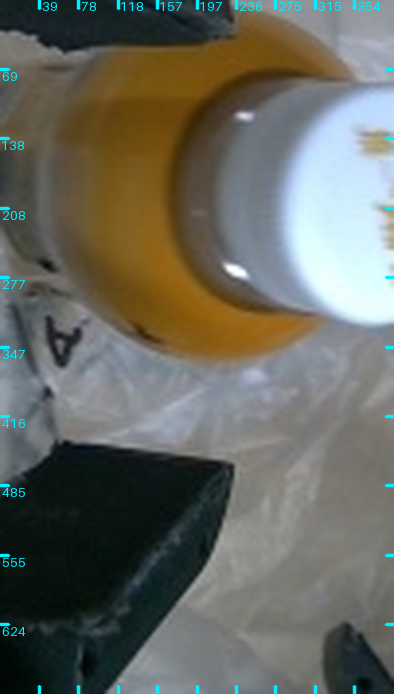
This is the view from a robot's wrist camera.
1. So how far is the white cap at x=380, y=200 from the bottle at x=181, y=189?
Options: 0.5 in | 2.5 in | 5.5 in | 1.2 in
1.2 in
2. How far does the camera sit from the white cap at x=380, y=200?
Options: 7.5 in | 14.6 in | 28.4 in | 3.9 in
3.9 in
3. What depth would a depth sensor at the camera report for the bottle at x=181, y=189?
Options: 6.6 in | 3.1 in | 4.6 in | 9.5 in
4.6 in
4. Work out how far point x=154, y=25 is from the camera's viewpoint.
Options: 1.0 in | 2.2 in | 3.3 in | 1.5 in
3.3 in
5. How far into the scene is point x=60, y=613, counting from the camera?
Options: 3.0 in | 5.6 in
3.0 in
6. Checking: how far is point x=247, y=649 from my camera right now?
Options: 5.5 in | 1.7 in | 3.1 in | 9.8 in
9.8 in
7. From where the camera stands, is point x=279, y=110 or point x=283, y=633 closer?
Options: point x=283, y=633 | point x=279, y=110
point x=279, y=110
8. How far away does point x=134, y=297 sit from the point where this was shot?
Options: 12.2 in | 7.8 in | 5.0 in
5.0 in
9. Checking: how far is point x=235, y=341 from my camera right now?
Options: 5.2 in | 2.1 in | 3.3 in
5.2 in
